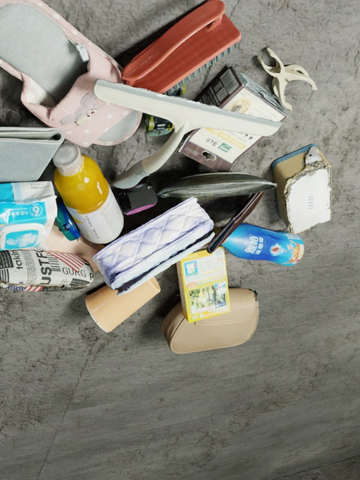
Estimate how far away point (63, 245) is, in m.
0.99
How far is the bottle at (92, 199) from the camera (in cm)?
87.7
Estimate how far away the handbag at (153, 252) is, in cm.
99.6
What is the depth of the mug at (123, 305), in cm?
113.2
